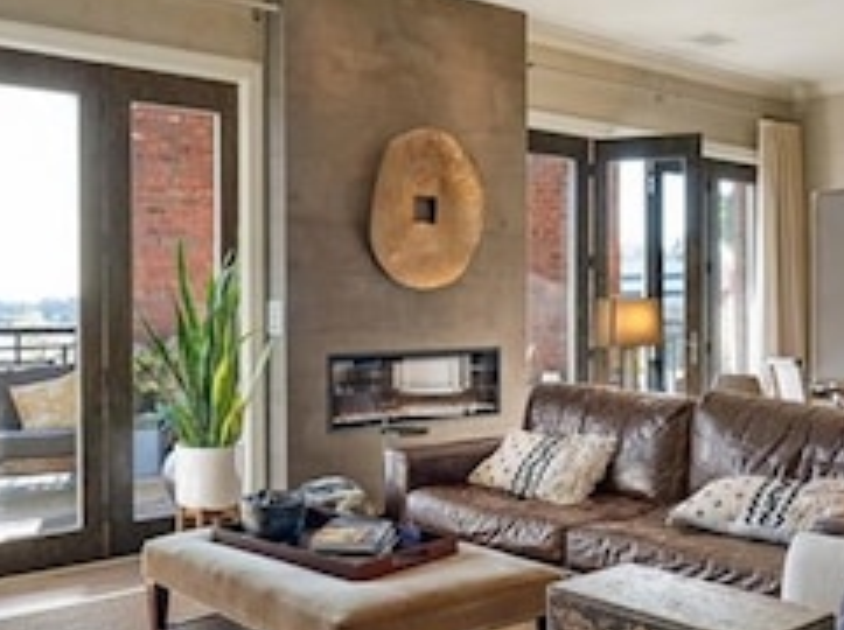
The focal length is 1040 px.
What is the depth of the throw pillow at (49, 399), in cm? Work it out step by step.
Opposite edges: (9, 396), (79, 396)
Physical span ≈ 31.6 cm
Span in pixels = 79 - 9 = 70 px
Depth = focal length * physical span / span in pixels = 1040 * 31.6 / 70 = 469.5 cm
